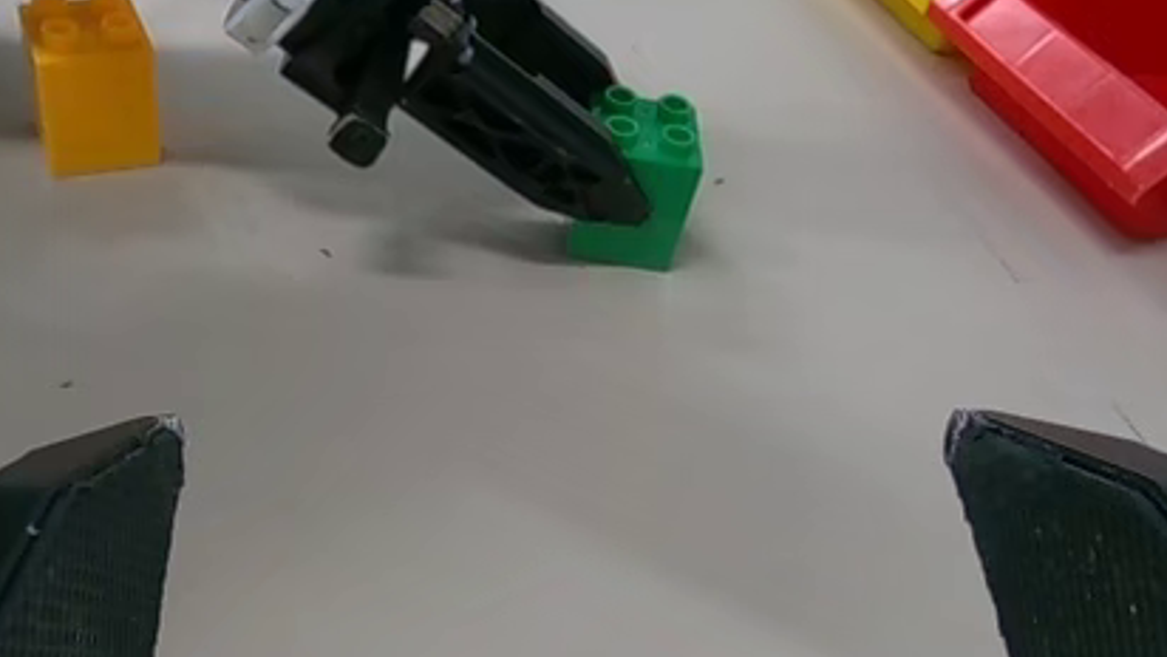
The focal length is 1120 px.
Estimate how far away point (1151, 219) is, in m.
0.352
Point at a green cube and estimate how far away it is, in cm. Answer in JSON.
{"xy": [655, 131], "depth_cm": 30.0}
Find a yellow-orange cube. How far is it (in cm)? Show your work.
Location: (89, 46)
Edges: (81, 1), (109, 171)
Size in the image = sqrt((109 - 81)^2 + (171 - 1)^2) = 172 px
Physical size: about 4.5 cm
Depth = focal length * physical size / size in the image = 1120 * 4.5 / 172 = 29.3 cm
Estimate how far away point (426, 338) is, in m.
0.271
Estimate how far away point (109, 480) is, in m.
0.082
